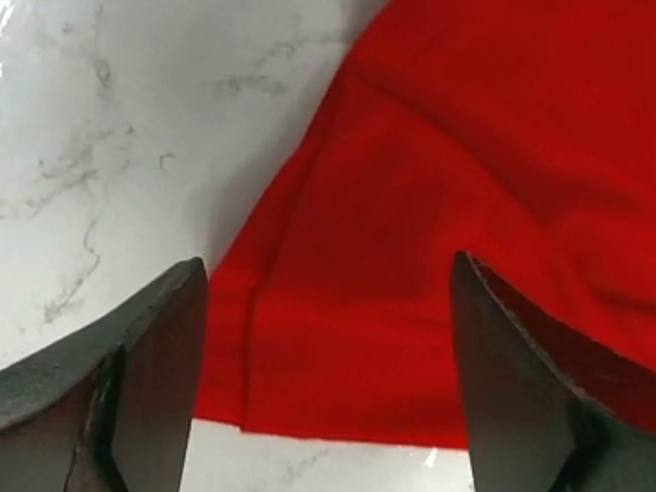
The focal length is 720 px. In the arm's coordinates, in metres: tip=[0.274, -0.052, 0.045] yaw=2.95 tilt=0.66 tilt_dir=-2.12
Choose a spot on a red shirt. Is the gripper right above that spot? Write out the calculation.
Red shirt: pixel (615, 77)
Where the gripper would land: (296, 235)
Offset right in the picture: about 0.087 m
Offset up in the picture: about 0.035 m
Picture right, in the arm's axes = (cos(yaw), sin(yaw)) = (cos(2.95), sin(2.95)) = (-0.982, 0.190)
Picture up, in the arm's axes = (-sin(yaw), cos(yaw)) = (-0.190, -0.982)
Move = offset right * picture right + offset up * picture up = 0.087 * (-0.982, 0.190) + 0.035 * (-0.190, -0.982) = (-0.092, -0.018) m
New position = tip + move = (0.274, -0.052) + (-0.092, -0.018) = (0.182, -0.070) m
Distance to move = sqrt((-0.092)^2 + (-0.018)^2) = 0.094 m
Lined up (within 0.02 m)? 0.094 >= 0.02, so no
